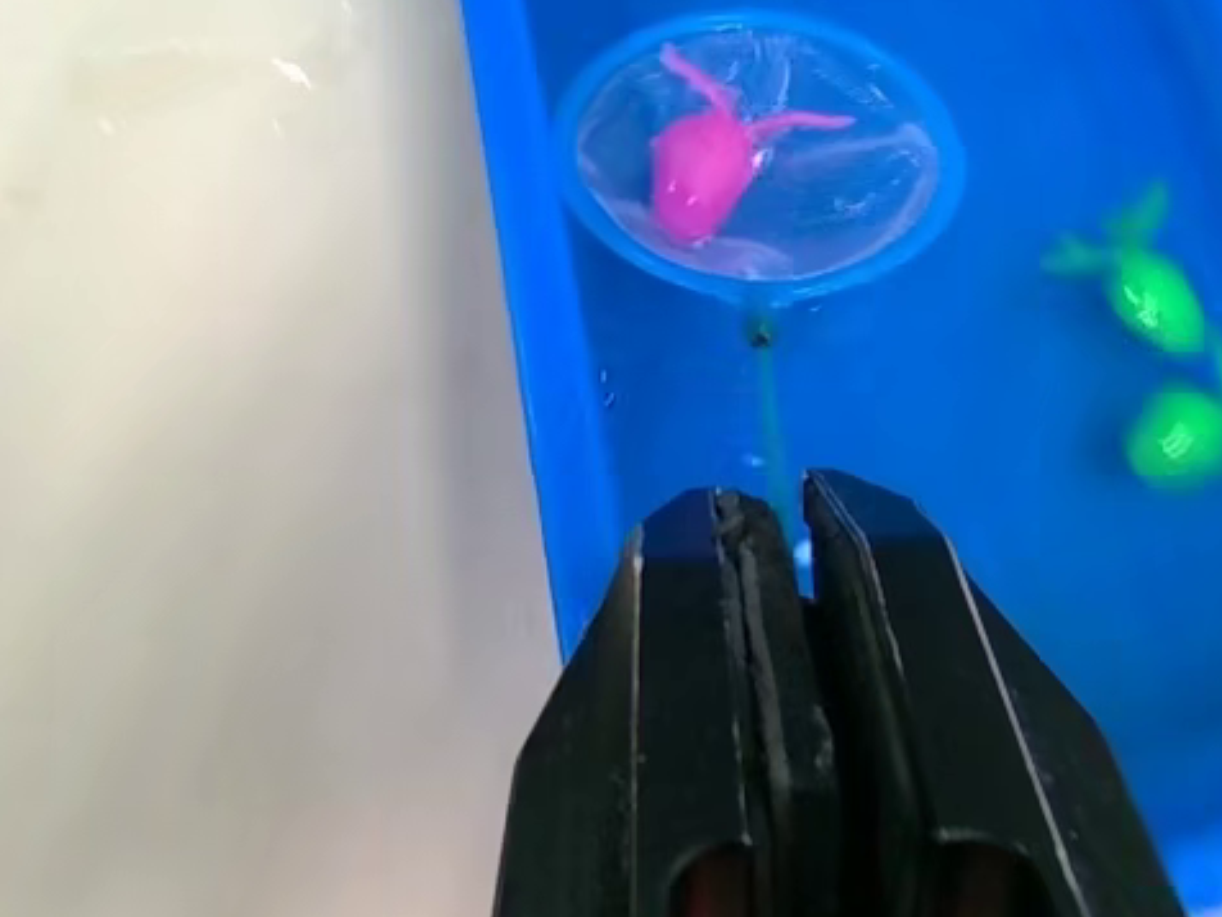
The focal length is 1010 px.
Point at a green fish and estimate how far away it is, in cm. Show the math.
Location: (1153, 299)
Edges: (1106, 231), (1179, 352)
Size in pixels = sqrt((1179 - 1106)^2 + (352 - 231)^2) = 141 px
Real size: about 2.9 cm
Depth = focal length * real size / size in pixels = 1010 * 2.9 / 141 = 20.8 cm
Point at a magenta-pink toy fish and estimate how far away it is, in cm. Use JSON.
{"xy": [707, 152], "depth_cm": 17.9}
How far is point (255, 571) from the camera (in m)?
0.194
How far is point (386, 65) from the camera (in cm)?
23.6
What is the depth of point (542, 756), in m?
0.062
